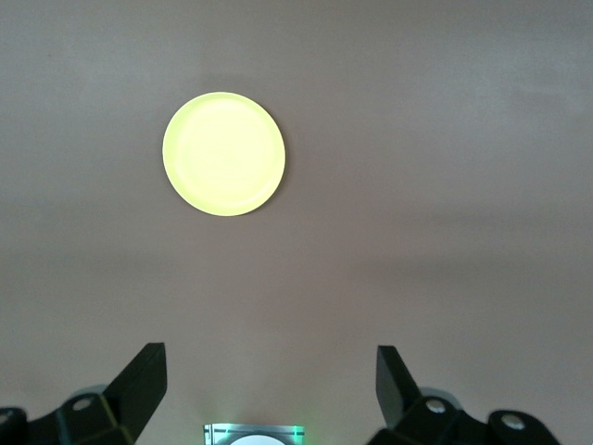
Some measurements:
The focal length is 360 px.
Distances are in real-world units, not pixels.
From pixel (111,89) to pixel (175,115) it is 4 in.
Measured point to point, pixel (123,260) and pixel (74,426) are 22 in apart.
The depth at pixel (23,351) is 26 in.
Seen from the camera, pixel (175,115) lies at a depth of 21 in.
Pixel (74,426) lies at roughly 4 in from the camera.
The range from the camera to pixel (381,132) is 22 in.
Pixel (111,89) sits 21 in from the camera.
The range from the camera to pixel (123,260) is 24 in.
